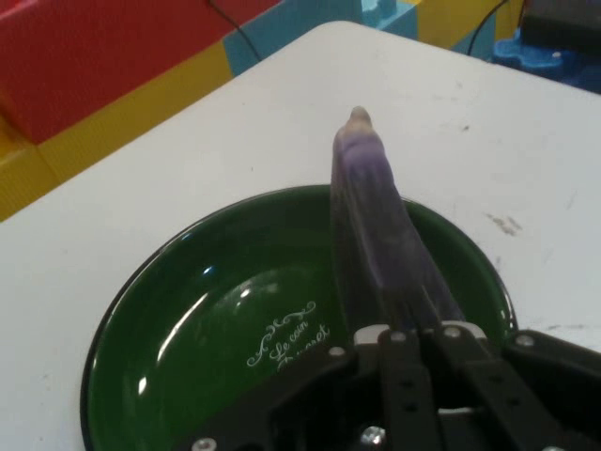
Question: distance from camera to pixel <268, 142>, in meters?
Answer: 0.466 meters

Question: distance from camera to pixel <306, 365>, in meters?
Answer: 0.132 meters

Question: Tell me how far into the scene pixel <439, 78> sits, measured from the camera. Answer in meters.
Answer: 0.488 meters

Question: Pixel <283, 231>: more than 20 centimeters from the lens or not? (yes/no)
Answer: yes

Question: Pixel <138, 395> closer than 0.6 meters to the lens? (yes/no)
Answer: yes

